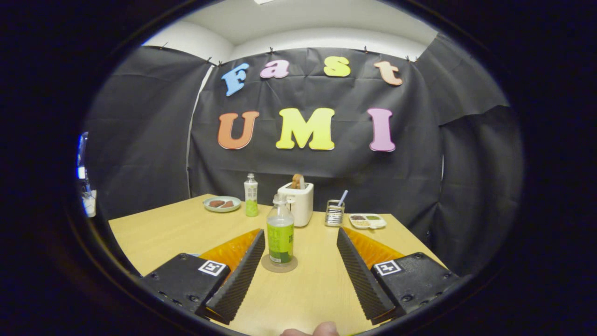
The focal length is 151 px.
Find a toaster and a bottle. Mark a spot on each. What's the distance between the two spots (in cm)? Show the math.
Toaster: pixel (299, 202), depth ≈ 55.2 cm
Bottle: pixel (280, 230), depth ≈ 28.9 cm
Offset across the image ≈ 3.4 cm
Depth offset = 55.2 - 28.9 = 26.3 cm
Straight-line distance = sqrt(offset across the image^2 + depth offset^2) = sqrt(3.4^2 + 26.3^2) = 26.5 cm
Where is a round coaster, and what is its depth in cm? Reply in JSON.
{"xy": [280, 264], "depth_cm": 30.0}
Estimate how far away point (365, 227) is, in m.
0.52
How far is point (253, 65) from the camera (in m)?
0.89
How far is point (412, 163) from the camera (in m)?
0.70
